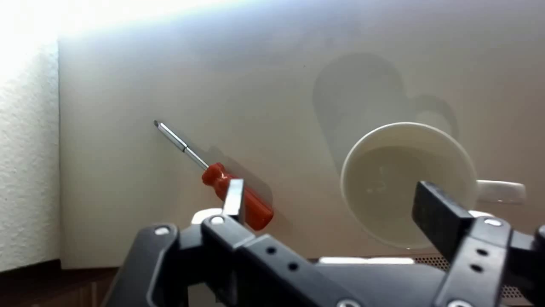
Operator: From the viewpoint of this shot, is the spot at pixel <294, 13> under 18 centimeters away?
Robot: nope
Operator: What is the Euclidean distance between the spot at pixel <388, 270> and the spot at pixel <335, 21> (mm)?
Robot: 338 millimeters
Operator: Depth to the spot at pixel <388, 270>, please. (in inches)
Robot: 3.6 inches
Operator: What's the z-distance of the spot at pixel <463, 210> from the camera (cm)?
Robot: 12.8 centimeters
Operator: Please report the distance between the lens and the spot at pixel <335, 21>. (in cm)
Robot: 36.8 centimeters
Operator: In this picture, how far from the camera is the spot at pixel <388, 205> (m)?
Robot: 0.308 meters
